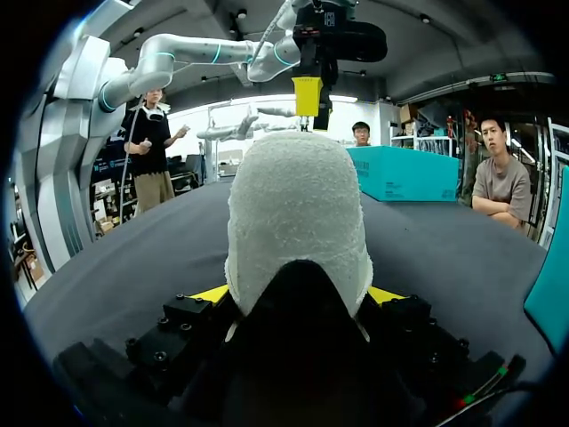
The point at x=184, y=151 is further than the point at x=185, y=302 by how much? (in centimeters) Reply in plain English. The range offset of the point at x=184, y=151 beyond the point at x=185, y=302 is 414 cm.
How far does the camera sit from the point at x=436, y=126? (in centimeters) Reply in plain English. From the viewpoint of this photo, the point at x=436, y=126 is 240 cm away.
Does the camera see the point at x=395, y=74 from a shorter distance than the point at x=407, y=160? nope
What's the as-the-crow-flies distance from the point at x=395, y=74 to the point at x=407, y=160? (in centimeters) Reply in plain English. The distance of the point at x=395, y=74 from the point at x=407, y=160 is about 506 cm.
Compare the depth of the point at x=300, y=181 and the point at x=447, y=129; which is closer to the camera? Reply in plain English. Between the point at x=447, y=129 and the point at x=300, y=181, the nearer to the camera turns out to be the point at x=300, y=181.
